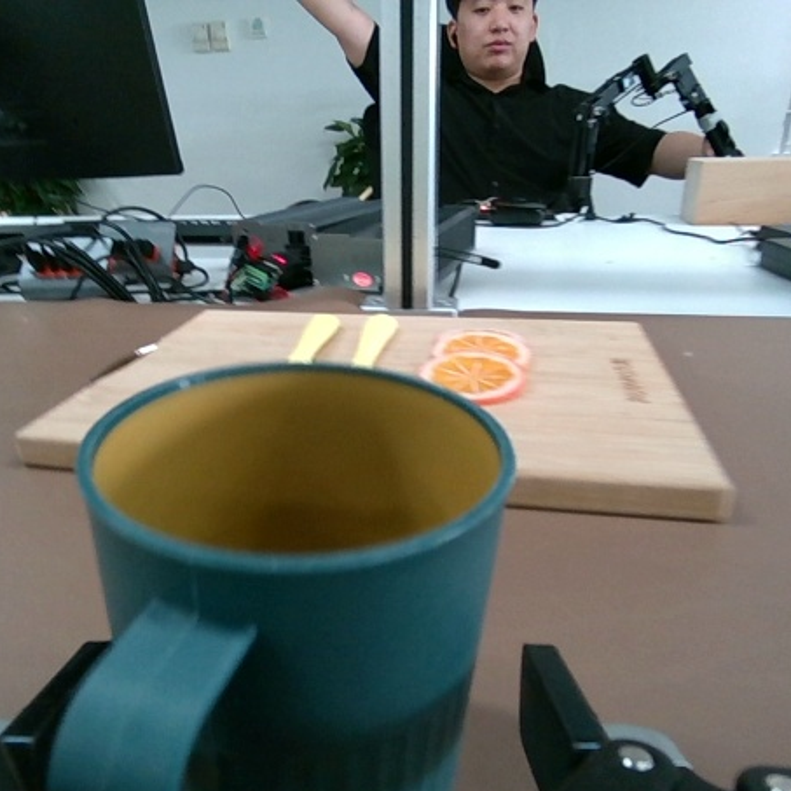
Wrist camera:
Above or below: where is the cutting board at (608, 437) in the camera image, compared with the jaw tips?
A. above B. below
A.

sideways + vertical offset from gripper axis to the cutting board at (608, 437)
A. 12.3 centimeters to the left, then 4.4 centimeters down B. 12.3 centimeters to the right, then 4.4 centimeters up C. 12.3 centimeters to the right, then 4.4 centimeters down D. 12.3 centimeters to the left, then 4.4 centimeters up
B.

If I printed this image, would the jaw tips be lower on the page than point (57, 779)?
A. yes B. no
B.

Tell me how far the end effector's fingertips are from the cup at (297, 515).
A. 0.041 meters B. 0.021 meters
A.

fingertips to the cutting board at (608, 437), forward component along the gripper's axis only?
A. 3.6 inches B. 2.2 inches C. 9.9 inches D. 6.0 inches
D.

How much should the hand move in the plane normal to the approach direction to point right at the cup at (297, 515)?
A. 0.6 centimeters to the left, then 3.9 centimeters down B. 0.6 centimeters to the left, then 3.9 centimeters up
B.

